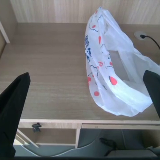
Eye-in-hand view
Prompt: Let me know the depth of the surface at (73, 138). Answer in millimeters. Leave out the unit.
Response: 875

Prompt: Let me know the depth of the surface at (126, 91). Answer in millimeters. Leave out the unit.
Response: 354

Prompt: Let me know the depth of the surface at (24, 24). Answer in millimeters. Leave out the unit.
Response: 615

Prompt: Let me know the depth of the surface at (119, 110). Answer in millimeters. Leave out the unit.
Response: 378

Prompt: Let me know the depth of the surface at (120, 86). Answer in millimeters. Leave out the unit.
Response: 358

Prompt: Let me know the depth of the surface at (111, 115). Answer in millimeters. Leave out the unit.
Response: 407

